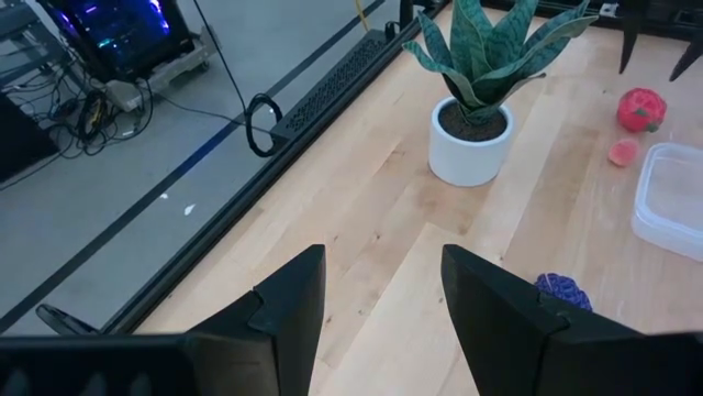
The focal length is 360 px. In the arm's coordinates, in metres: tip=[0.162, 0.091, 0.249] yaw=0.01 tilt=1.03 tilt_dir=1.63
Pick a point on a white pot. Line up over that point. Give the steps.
White pot: at (465, 161)
Going straight down, the gripper lands: below the picture
Error right in the picture ~ 0.102 m
Error up in the picture ~ 0.245 m
Picture right, in the arm's axes = (cos(yaw), sin(yaw)) = (cos(0.01), sin(0.01)) = (1.000, 0.010)
Picture up, in the arm's axes = (-sin(yaw), cos(yaw)) = (-0.010, 1.000)
Move = error right * picture right + error up * picture up = 0.102 * (1.000, 0.010) + 0.245 * (-0.010, 1.000) = (0.100, 0.246) m
Goal = tip + move = (0.162, 0.091) + (0.100, 0.246) = (0.262, 0.337) m
Distance to move = sqrt(0.100**2 + 0.246**2) = 0.266 m
Lined up before the move (within 0.02 m)? 0.266 >= 0.02, so no
